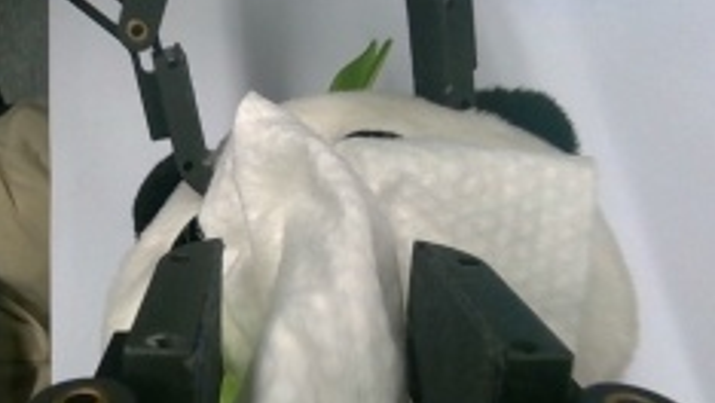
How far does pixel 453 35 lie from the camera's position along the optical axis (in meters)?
0.187

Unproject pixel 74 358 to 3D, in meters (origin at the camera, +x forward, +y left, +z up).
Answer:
(0.230, 0.104, -0.058)

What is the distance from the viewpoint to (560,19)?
30.6 cm

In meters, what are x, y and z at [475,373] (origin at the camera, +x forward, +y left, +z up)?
(0.076, -0.013, -0.019)

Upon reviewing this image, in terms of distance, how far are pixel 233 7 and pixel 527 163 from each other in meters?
0.220

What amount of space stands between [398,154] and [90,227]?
174 mm

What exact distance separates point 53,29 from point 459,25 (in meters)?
0.206

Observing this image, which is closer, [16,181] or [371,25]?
[371,25]

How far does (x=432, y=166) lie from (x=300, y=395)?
0.054 meters

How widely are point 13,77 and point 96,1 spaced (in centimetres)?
95.2

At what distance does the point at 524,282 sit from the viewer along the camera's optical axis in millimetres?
122

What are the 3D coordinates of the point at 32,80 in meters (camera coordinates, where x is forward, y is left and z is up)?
(1.113, 0.574, 0.216)

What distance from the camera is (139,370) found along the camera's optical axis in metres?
0.067

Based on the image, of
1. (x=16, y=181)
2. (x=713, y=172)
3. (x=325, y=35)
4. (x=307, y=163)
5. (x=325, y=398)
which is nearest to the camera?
(x=325, y=398)

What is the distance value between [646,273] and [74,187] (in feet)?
0.726

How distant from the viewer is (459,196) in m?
0.120

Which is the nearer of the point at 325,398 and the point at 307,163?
the point at 325,398

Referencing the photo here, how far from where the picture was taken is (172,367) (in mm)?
67

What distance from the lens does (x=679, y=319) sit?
248 millimetres

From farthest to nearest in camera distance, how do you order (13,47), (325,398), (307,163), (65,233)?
1. (13,47)
2. (65,233)
3. (307,163)
4. (325,398)

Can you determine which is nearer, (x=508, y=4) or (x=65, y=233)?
(x=65, y=233)

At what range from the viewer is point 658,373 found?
239 mm

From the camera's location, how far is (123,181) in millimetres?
264
